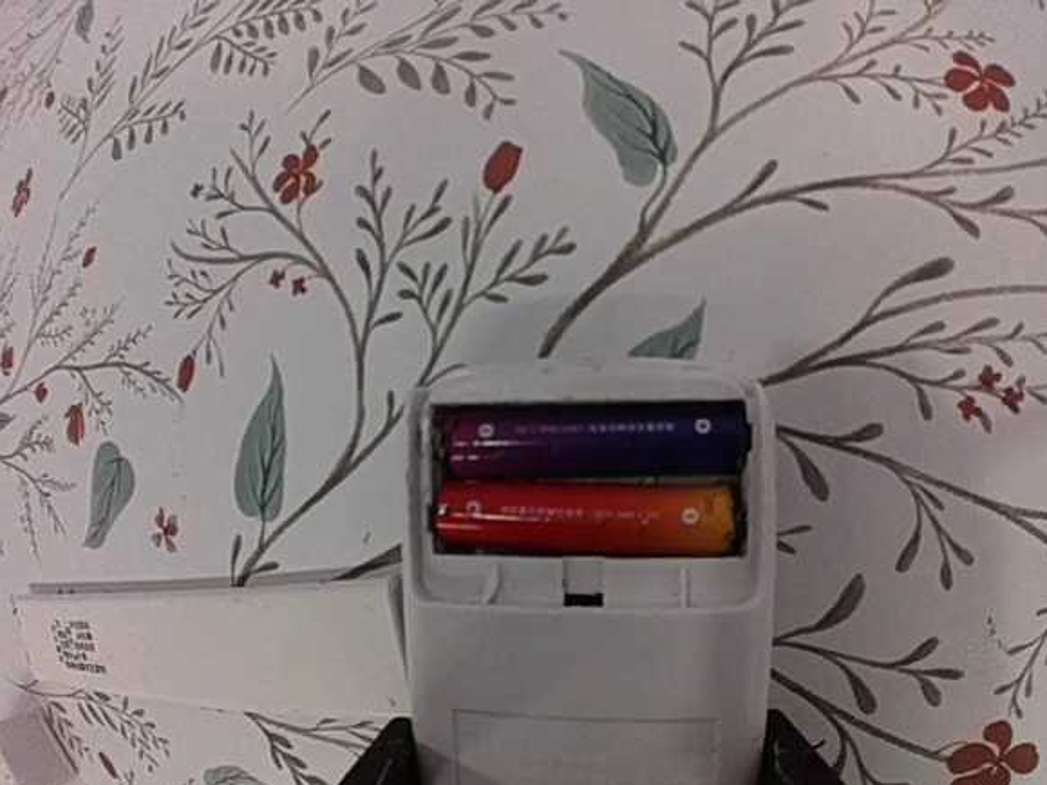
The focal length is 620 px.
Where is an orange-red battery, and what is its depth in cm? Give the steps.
Pixel: (586, 514)
Opposite edges: (434, 517), (736, 522)
Size in pixels = sqrt((736 - 434)^2 + (522 - 517)^2) = 302 px
Physical size ≈ 4.2 cm
Depth = focal length * physical size / size in pixels = 620 * 4.2 / 302 = 8.6 cm
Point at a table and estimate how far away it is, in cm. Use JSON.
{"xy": [903, 217], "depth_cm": 9.0}
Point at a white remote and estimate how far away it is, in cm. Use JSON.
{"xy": [586, 722], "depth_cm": 7.9}
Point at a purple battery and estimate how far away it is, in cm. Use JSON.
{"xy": [592, 435], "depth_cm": 8.5}
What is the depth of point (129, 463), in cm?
12.5
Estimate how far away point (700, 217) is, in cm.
9.7
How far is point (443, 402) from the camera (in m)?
0.09
